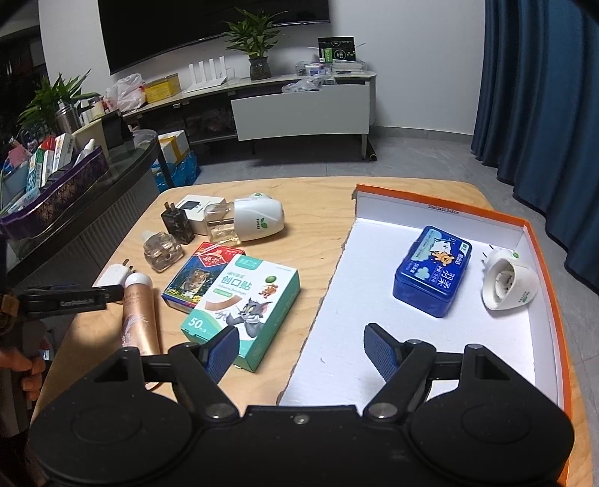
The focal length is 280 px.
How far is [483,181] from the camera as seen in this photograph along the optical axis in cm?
115.8

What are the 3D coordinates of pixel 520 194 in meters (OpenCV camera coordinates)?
(1.038, -0.319, 0.998)

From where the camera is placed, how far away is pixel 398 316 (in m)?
0.24

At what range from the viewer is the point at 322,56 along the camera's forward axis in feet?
3.87

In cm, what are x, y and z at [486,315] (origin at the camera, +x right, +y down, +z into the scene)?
(18.0, 5.2, 22.7)

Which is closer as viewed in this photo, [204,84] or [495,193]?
[495,193]

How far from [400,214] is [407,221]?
12mm

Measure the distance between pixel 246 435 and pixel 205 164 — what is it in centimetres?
162.0

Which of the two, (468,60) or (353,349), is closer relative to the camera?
(353,349)

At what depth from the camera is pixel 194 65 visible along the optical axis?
1.24m

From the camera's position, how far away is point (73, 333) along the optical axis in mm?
250

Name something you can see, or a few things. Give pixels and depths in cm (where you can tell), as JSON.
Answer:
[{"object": "orange-rimmed tray", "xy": [551, 301]}, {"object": "blue tin", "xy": [432, 270], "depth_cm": 23.3}]

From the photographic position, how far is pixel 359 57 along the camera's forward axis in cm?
121.3

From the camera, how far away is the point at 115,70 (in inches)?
46.28

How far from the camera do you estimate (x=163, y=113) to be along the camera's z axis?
1.18 m

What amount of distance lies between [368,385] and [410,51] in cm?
165.6

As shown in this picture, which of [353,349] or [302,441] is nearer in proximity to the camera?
[302,441]

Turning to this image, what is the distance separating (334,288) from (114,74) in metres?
2.05
